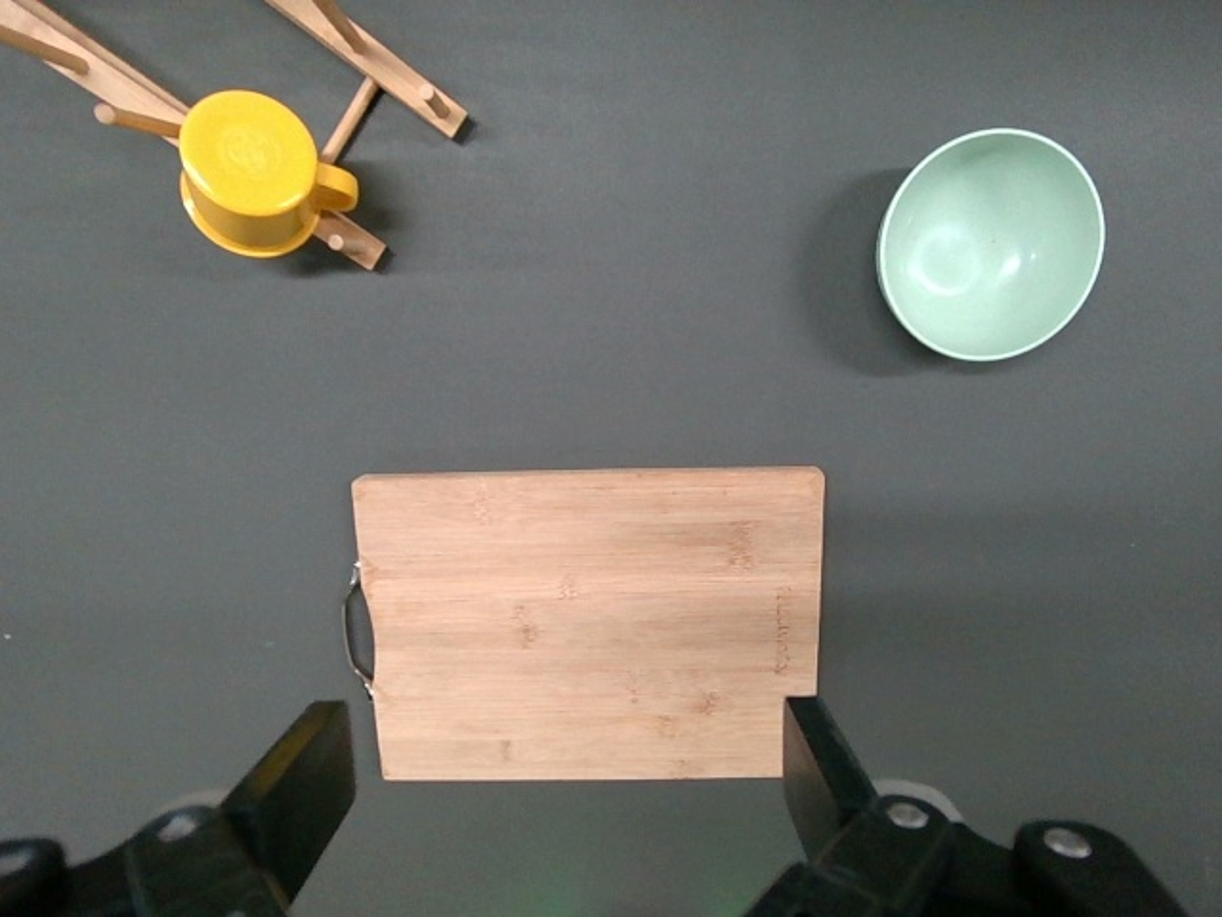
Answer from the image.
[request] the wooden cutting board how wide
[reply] Approximately 12.8 in.
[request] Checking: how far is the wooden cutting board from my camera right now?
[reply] Approximately 21.2 in.
